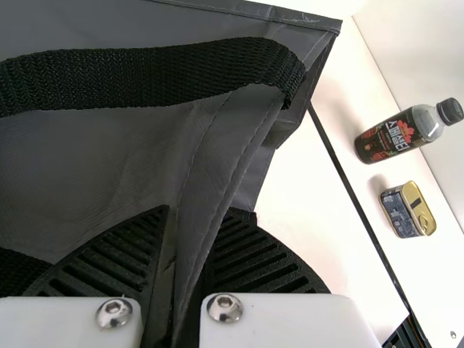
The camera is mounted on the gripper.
<question>Estimate the can at (404, 204)'s real width, not how big it looks in the image. In m, please.</question>
<answer>0.070 meters</answer>
<question>Of the two, the can at (404, 204) and the black strap at (41, 83), which one is farther back?</question>
<answer>the can</answer>
